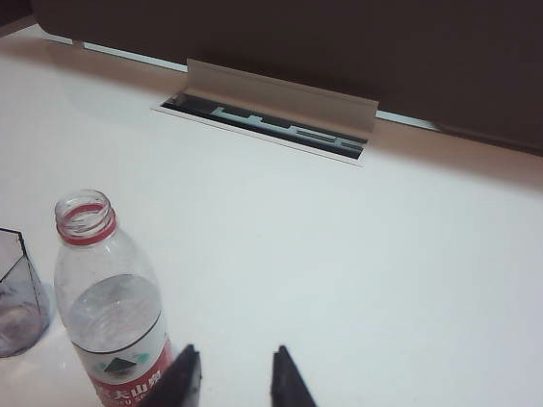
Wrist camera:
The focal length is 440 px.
Question: Need depth of point 400,57 from the camera. [centimetres]
Answer: roughly 67.3 cm

Question: Is it point 142,63 or point 319,81 that's farther from the camera?
Answer: point 142,63

Question: Let me know the depth of point 392,4. [centimetres]
Answer: roughly 62.8 cm

Question: 56 cm: is point 212,397 farther than that from the camera? (yes/no)
Answer: no

